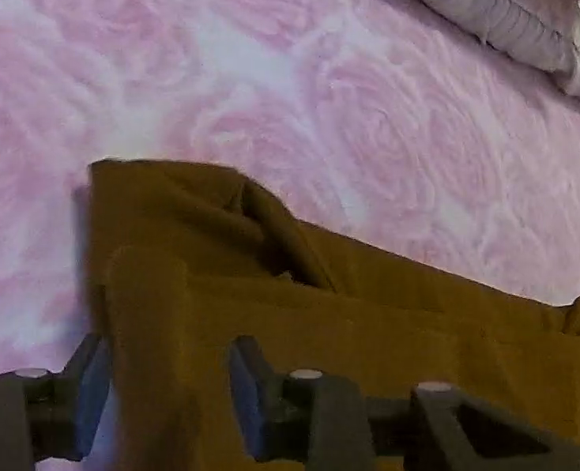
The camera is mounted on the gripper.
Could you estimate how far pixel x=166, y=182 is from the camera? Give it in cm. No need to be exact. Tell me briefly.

23 cm or so.

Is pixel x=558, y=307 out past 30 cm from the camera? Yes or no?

yes

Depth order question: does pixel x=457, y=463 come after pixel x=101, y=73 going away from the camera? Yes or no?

no

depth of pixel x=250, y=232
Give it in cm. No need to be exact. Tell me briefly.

Roughly 24 cm from the viewpoint.

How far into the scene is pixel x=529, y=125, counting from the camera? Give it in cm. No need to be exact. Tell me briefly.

That's 60 cm.

